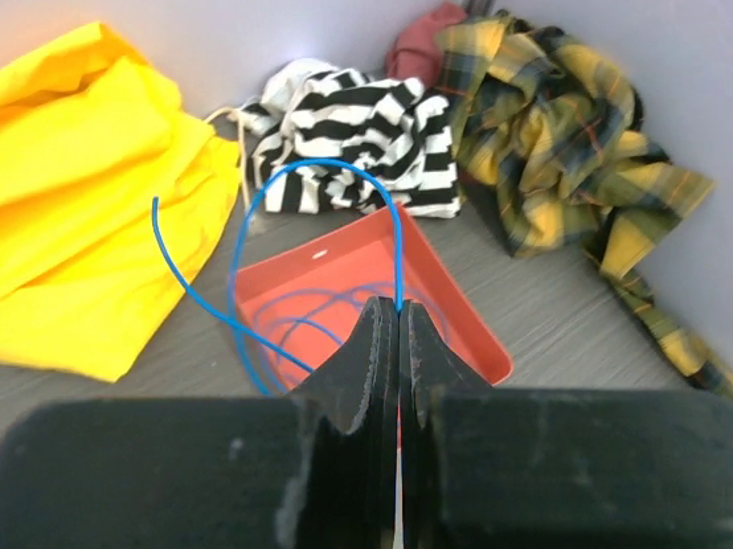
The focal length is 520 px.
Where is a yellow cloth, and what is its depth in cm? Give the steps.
Location: (91, 136)
Endpoints: (111, 32), (111, 380)
Size in pixels = 380 − 32 = 348 px
Physical size ≈ 28.1 cm
Depth = focal length × physical size / size in pixels = 520 × 28.1 / 348 = 42.0 cm
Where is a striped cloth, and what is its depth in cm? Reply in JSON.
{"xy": [547, 119], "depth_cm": 49.8}
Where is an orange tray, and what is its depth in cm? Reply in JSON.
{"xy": [352, 255], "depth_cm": 54.8}
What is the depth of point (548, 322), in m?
0.568
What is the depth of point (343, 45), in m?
0.616
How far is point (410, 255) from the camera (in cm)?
54.5
